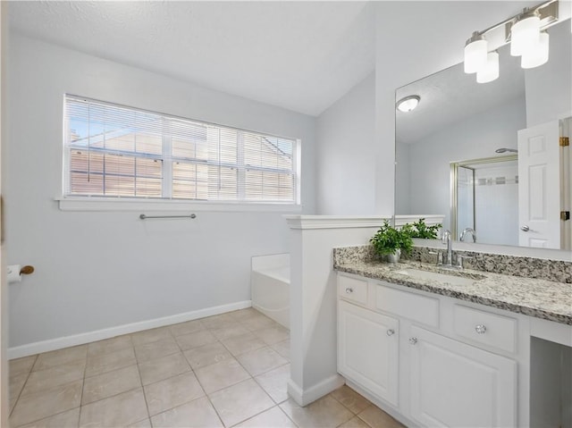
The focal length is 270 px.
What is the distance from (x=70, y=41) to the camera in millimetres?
2164

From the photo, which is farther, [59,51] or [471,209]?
[59,51]

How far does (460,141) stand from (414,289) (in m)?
1.01

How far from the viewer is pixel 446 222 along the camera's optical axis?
176 centimetres

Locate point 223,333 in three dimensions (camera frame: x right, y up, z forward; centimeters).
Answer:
(-58, -112, 250)

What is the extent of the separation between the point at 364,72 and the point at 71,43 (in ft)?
9.01

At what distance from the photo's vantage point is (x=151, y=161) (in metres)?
2.67

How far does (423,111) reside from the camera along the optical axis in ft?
6.21

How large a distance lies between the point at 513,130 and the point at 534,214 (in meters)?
0.47

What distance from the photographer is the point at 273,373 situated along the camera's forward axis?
188 cm

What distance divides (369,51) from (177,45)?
1825 millimetres

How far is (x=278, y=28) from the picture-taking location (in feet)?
7.47

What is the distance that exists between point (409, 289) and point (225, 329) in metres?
1.90

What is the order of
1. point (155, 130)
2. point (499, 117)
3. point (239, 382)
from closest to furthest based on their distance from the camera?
point (499, 117) → point (239, 382) → point (155, 130)

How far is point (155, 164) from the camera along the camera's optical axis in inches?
106

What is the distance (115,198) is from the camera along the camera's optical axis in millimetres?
2445

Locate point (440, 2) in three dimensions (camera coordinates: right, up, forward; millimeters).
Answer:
(1039, 1427, 1794)

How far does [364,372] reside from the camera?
60.6 inches

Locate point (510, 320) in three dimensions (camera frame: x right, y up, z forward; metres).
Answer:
(0.84, -0.40, 1.00)

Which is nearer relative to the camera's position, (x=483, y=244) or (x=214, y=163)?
(x=483, y=244)

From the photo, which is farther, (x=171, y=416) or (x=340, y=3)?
(x=340, y=3)

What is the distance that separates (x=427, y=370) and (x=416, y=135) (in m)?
1.49

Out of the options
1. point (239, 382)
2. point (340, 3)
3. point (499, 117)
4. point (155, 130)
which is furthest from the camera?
point (155, 130)
